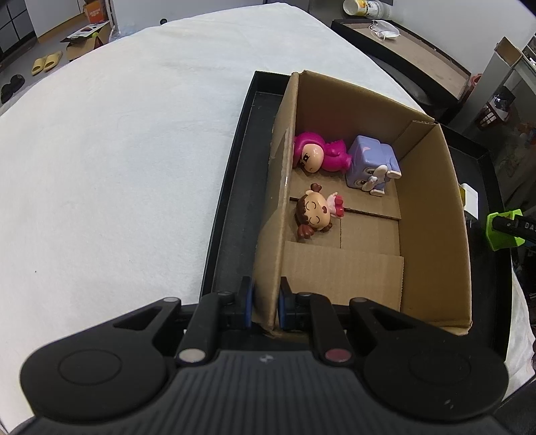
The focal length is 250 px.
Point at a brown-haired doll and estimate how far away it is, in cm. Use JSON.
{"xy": [315, 214], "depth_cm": 21.3}
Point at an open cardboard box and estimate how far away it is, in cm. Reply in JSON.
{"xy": [432, 214], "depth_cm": 19.0}
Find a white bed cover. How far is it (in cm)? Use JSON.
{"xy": [117, 150], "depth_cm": 25.1}
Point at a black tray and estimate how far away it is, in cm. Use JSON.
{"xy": [231, 207], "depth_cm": 23.7}
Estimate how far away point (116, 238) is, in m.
0.214
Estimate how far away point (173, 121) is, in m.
0.274
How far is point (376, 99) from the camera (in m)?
0.191
